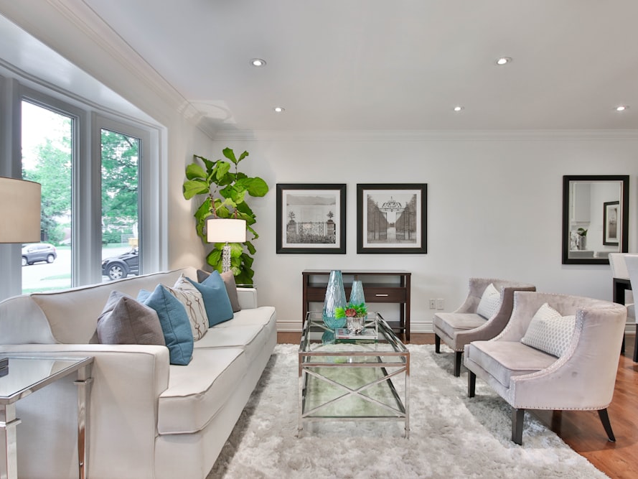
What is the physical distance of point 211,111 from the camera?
13.0ft

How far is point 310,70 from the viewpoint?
2917 mm

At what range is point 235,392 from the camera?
6.91ft

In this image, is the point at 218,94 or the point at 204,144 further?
the point at 204,144

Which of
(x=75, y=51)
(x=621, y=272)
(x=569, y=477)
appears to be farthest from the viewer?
(x=621, y=272)

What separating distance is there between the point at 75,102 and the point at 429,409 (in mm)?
3300

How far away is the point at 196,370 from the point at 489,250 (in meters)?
3.88

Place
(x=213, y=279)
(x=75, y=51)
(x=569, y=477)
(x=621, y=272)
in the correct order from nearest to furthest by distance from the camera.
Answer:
(x=569, y=477) < (x=75, y=51) < (x=213, y=279) < (x=621, y=272)

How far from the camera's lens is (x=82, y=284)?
112 inches

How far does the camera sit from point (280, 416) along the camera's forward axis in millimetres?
2359

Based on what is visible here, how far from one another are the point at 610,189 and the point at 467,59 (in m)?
3.16

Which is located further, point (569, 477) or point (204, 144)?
point (204, 144)

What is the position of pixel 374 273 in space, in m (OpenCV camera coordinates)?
(0.65, 0.39, 4.23)

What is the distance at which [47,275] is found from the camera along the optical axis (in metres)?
2.52

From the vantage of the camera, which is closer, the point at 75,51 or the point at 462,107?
the point at 75,51

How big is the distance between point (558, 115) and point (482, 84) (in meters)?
1.43

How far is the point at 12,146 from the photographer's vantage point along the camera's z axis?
2.23 m

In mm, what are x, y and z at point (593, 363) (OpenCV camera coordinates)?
(1481, 668, 1943)

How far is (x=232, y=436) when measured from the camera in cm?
213

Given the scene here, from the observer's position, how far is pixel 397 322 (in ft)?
14.9

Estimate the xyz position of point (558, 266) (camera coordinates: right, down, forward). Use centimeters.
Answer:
(301, 34, 454)

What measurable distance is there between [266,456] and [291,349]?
1882 millimetres

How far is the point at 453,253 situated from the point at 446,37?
280cm
